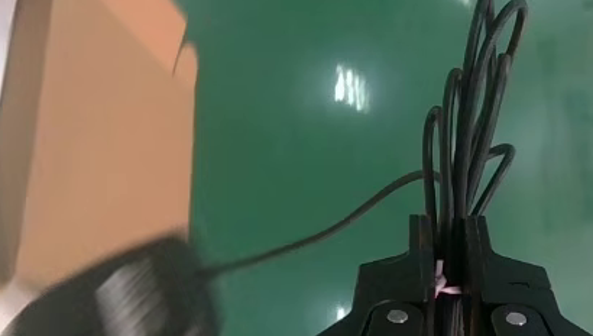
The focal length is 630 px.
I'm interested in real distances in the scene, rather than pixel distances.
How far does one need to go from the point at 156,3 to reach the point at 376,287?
44.7 cm

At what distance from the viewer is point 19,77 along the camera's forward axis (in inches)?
17.13

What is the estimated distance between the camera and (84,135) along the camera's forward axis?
0.440m

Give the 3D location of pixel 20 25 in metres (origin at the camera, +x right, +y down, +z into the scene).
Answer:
(-0.172, -0.089, 0.450)

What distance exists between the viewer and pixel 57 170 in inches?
16.39

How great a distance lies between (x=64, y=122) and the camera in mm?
426

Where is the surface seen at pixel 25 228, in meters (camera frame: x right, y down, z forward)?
(-0.152, 0.036, 0.390)

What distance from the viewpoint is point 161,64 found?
53.6 cm

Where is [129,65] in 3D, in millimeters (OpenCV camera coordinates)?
(-117, -72, 493)

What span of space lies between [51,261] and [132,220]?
0.079m

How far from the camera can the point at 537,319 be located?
0.106 meters

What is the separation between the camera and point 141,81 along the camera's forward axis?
1.658 ft

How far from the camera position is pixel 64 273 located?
409 mm

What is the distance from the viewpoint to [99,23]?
1.533 feet
